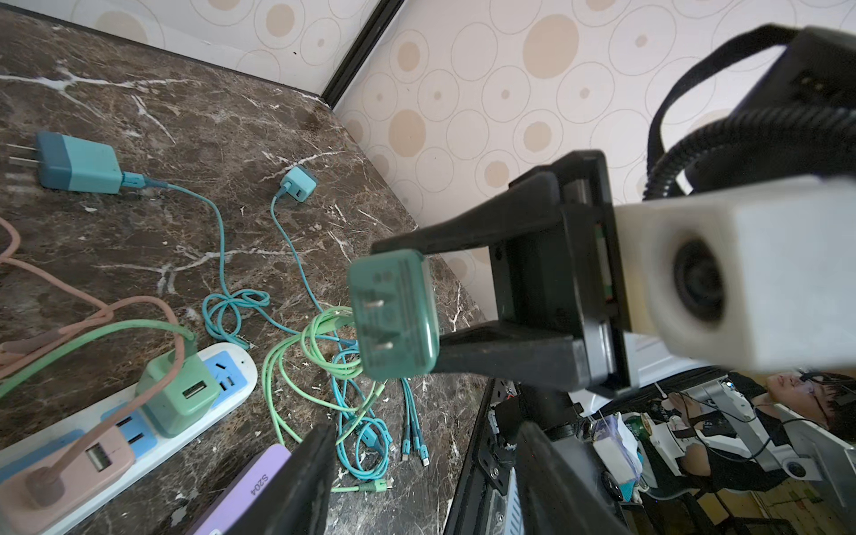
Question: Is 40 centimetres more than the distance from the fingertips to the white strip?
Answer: Yes

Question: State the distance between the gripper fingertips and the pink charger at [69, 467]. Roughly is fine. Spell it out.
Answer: Eighteen centimetres

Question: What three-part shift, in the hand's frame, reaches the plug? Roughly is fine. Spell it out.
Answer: Left one centimetre, up three centimetres, forward two centimetres

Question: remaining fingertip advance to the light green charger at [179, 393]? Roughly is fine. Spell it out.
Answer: Seven centimetres

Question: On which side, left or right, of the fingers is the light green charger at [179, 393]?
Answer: Left

